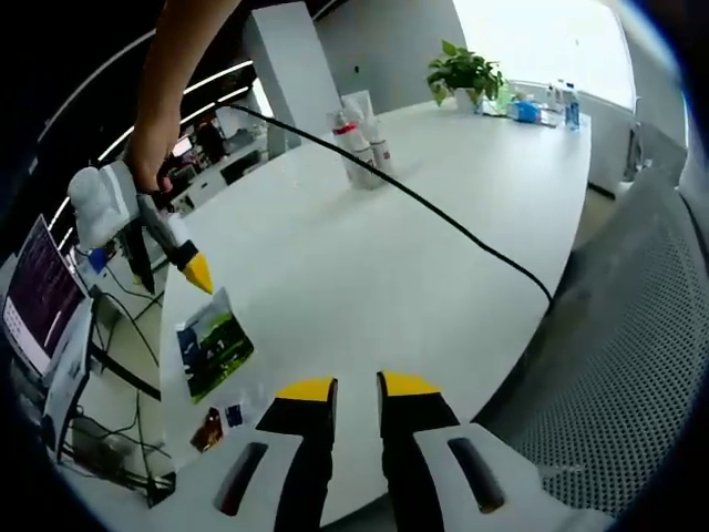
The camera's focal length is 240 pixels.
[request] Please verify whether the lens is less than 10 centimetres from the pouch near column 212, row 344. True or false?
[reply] False.
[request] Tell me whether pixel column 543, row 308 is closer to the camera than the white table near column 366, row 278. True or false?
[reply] True.
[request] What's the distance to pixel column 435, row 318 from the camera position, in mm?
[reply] 207 millimetres.
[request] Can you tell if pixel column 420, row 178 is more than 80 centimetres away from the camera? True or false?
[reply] False.
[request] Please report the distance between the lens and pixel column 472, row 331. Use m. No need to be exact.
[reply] 0.18 metres.
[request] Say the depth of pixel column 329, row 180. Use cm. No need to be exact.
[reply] 54 centimetres.
